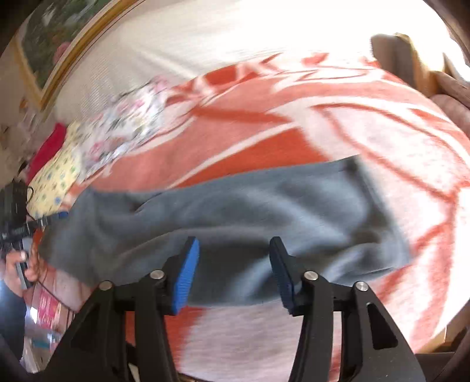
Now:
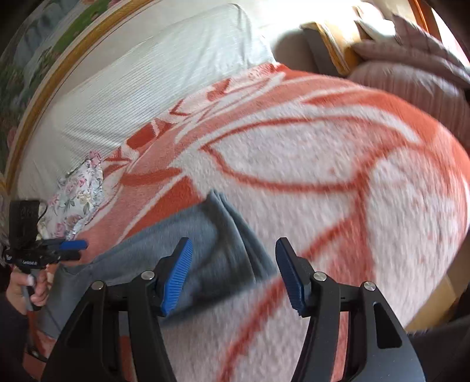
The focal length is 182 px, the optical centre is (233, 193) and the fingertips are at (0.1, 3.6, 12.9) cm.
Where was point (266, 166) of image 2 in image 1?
[389, 151]
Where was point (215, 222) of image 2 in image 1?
[366, 191]
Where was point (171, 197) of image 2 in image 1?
[279, 144]
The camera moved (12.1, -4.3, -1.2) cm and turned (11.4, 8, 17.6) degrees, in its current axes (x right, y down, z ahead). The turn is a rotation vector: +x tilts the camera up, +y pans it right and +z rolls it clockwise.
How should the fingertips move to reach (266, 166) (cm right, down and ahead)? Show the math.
In image 1: (389, 151)
Lens distortion: too large to triangulate
Estimated depth ≈ 22.5 cm
Right of the camera = (x − centre x) × depth / focal length = (266 − 233) × 22.5 / 182 = 4.1 cm
Down from the camera = (y − centre y) × depth / focal length = (166 − 193) × 22.5 / 182 = -3.3 cm
From the fingertips = (right, down, depth) − fingertips = (4.1, -3.3, 22.5) − (0.1, 3.6, 12.9) = (4.0, -6.9, 9.6) cm
Between the fingers? no
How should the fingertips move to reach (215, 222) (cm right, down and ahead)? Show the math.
In image 1: (366, 191)
Lens distortion: too large to triangulate
Estimated depth ≈ 18.4 cm
Right of the camera = (x − centre x) × depth / focal length = (215 − 233) × 18.4 / 182 = -1.8 cm
Down from the camera = (y − centre y) × depth / focal length = (222 − 193) × 18.4 / 182 = 2.9 cm
From the fingertips = (right, down, depth) − fingertips = (-1.8, 2.9, 18.4) − (0.1, 3.6, 12.9) = (-1.9, -0.7, 5.5) cm
Between the fingers? no
